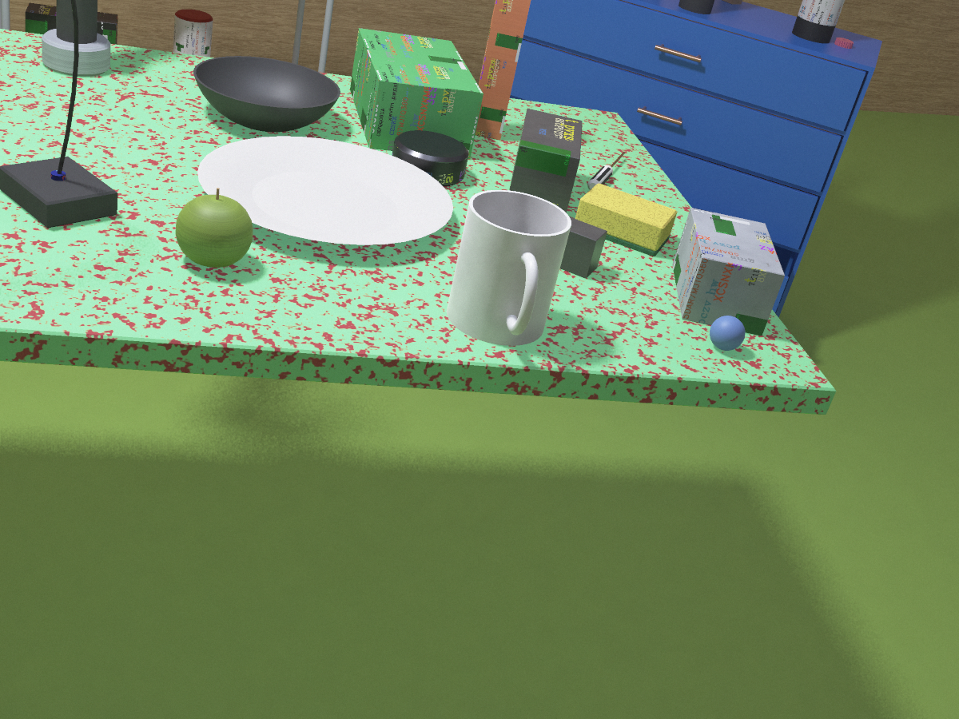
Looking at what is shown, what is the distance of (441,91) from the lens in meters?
1.273

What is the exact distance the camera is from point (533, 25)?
102.51 inches

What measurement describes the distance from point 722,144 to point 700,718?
1371mm

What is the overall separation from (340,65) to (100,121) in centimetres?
281.4

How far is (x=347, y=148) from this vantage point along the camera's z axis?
122.8 cm

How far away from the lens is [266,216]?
42.16 inches

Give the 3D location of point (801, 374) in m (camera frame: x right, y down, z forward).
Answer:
(0.298, 0.014, 1.028)

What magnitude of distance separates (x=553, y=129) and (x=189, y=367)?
55.7 centimetres

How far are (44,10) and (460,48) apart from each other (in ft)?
7.098

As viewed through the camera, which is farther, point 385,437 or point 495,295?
point 385,437

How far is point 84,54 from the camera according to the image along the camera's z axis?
129.2 centimetres

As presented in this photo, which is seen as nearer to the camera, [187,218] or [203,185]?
[187,218]

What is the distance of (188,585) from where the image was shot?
174.0cm

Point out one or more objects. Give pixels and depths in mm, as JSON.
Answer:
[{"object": "box", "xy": [726, 270], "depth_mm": 1045}, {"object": "can", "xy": [433, 155], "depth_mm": 1218}]

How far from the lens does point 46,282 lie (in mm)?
904

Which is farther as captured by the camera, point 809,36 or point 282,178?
point 809,36

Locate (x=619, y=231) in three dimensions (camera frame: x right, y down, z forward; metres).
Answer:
(0.150, -0.138, 1.192)

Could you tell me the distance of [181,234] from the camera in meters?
0.950
